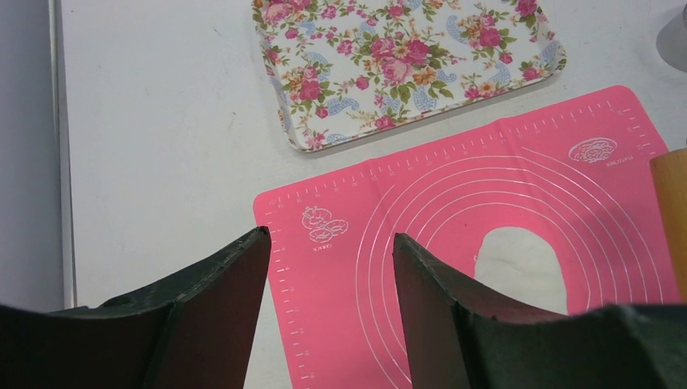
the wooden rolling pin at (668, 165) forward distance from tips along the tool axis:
6 cm.
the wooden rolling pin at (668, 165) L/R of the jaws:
Right.
